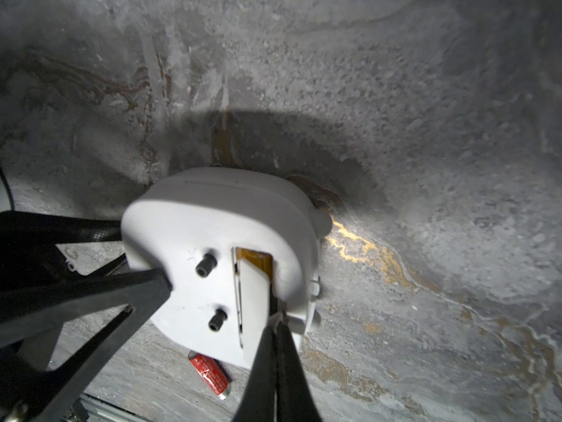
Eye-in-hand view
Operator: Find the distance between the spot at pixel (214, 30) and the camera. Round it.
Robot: It's roughly 10 cm from the lens.
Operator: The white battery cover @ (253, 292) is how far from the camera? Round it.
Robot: About 9 cm from the camera.
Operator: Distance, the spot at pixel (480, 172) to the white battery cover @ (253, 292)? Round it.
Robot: Around 10 cm, point to point.
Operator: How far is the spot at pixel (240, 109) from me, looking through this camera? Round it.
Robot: It's 11 cm away.
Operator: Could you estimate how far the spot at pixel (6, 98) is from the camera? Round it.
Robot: Maybe 14 cm.
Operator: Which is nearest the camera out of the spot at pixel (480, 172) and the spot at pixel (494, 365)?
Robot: The spot at pixel (480, 172), it seems.
